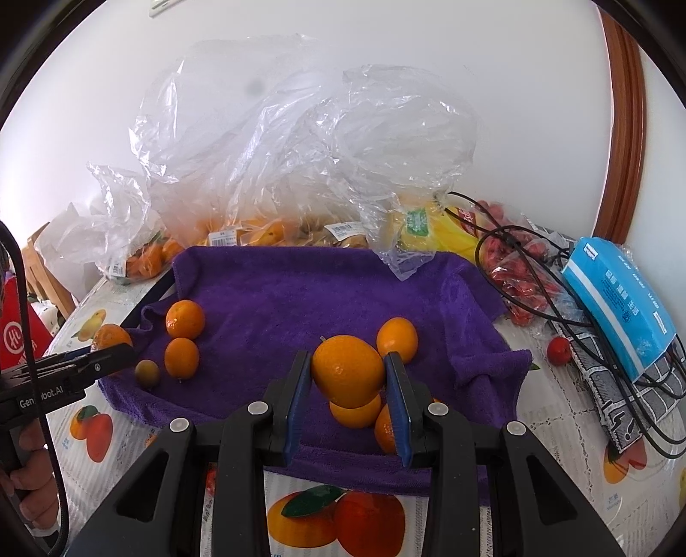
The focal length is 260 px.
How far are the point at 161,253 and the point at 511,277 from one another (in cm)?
46.6

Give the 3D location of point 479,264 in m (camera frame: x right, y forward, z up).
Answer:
(0.129, 0.236, 0.027)

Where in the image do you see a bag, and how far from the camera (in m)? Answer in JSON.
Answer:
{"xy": [519, 282], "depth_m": 0.225}

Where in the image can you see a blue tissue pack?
(618, 300)

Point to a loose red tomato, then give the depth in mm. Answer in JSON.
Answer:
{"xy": [560, 349], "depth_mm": 175}

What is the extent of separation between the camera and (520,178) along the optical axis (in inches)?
12.98

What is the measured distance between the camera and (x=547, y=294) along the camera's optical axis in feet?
0.668

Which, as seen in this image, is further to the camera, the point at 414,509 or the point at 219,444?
the point at 414,509

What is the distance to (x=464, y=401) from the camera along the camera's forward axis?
0.154m

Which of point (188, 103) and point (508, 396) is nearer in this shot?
point (508, 396)

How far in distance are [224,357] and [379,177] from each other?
0.209m

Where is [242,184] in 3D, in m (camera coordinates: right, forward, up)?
(-0.113, 0.249, 0.114)

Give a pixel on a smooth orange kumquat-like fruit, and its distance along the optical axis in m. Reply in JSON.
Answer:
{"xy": [347, 370], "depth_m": 0.100}

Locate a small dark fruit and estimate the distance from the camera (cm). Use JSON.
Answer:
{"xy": [146, 372], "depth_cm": 16.9}

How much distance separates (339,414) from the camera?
14.9 centimetres

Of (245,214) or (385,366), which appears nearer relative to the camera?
(385,366)

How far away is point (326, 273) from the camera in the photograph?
286mm

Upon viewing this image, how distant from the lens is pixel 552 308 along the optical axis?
0.641 feet

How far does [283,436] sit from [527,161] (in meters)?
0.460

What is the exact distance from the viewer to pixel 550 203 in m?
0.342

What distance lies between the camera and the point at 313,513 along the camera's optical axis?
0.381ft

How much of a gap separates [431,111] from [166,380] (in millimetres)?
299
